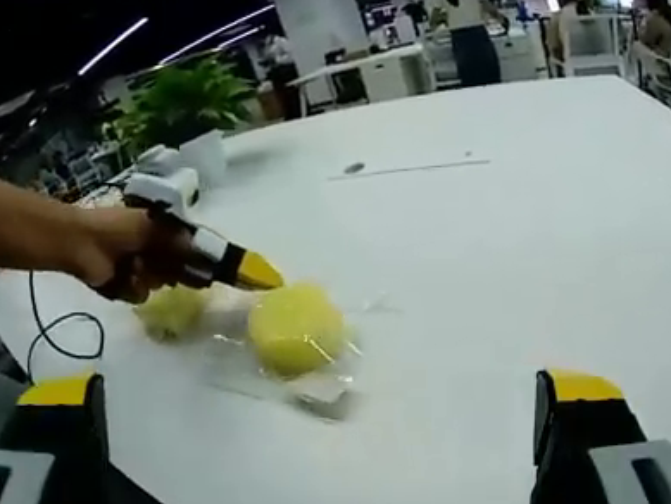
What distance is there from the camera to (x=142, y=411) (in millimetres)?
297

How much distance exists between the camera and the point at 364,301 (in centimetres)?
35.4

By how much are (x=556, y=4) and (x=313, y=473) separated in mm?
3606

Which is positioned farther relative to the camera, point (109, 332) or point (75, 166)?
point (75, 166)

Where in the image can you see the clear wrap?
[301,377]

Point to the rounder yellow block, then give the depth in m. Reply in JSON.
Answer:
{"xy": [294, 328], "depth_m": 0.294}

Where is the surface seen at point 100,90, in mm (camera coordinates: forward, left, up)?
(4630, 3863, 2581)

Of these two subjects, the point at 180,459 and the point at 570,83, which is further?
the point at 570,83

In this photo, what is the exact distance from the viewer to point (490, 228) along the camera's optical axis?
38.9 centimetres

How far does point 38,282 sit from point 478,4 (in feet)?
9.799

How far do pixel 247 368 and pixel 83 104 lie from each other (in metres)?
6.263

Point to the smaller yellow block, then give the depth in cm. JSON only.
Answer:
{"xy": [173, 311], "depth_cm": 38.8}

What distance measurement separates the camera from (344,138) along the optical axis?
34.22 inches

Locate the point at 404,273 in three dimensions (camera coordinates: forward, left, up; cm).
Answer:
(37.4, -7.2, -2.3)

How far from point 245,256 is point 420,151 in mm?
441

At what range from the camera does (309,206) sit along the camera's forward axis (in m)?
0.588

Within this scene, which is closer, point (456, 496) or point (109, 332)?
point (456, 496)

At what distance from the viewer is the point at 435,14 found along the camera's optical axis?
2390 mm

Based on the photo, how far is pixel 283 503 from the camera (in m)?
0.200

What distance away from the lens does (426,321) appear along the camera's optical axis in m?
0.307
